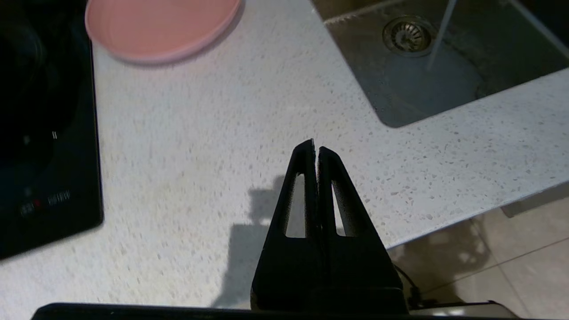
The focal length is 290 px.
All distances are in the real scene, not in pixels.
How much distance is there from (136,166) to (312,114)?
0.193m

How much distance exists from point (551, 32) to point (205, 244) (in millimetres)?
751

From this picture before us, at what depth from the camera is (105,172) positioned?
0.299m

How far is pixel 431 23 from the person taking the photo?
2.041 feet

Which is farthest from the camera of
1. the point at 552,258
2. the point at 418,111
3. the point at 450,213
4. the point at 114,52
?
the point at 552,258

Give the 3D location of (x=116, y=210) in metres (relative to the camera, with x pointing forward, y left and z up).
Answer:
(0.282, 0.167, -0.045)

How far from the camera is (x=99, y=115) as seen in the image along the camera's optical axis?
327 mm

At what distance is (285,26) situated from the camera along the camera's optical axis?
0.359 meters

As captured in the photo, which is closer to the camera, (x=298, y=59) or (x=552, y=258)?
(x=298, y=59)

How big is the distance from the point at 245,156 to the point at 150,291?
0.148 metres

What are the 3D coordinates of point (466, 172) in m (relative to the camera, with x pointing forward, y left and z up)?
(0.268, -0.168, -0.007)

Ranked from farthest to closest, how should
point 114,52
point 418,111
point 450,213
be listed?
point 418,111
point 114,52
point 450,213

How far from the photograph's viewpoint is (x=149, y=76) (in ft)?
1.121

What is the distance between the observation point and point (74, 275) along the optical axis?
0.260 meters

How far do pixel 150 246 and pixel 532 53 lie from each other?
29.35 inches

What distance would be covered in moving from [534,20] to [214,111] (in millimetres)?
688

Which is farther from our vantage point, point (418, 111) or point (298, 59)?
point (418, 111)

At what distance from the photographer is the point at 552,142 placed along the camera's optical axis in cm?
27.2

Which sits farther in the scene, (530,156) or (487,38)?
(487,38)

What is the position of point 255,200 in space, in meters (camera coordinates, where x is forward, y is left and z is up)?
(0.275, 0.029, -0.034)

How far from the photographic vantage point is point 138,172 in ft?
0.972

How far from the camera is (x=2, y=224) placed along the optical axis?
0.274 meters

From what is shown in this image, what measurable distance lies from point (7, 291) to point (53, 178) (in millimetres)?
106
